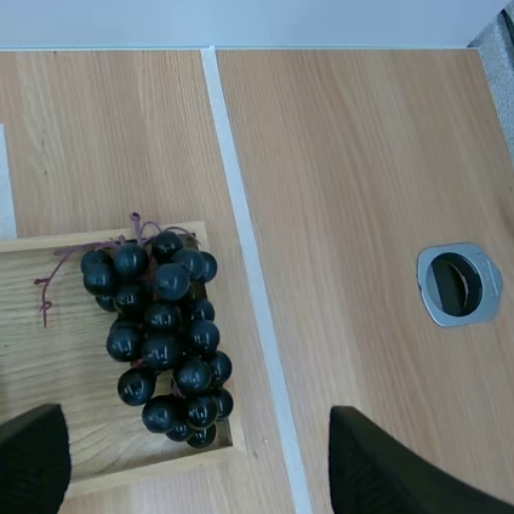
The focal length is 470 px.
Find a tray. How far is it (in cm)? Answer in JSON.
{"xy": [12, 364], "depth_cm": 29.3}
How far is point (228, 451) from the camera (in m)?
0.301
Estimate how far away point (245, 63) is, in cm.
38.5
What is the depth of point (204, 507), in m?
0.311
